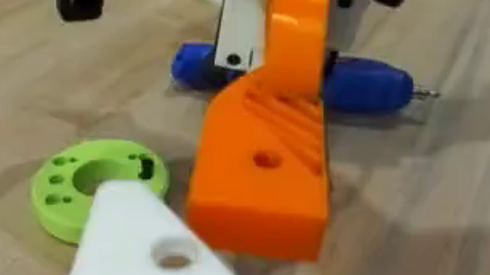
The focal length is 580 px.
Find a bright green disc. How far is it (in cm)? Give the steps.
Position in the image: (98, 160)
Endpoints: (35, 214), (153, 152)
Apparent size = sqrt((153 - 35)**2 + (214 - 152)**2) = 133 px
Physical size ~ 8.8 cm
Depth = focal length * physical size / apparent size = 580 * 8.8 / 133 = 38.4 cm
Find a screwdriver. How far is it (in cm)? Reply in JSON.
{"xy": [369, 88], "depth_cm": 47.5}
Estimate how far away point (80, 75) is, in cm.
52.8
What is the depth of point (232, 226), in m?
0.15
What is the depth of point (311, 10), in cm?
19.1
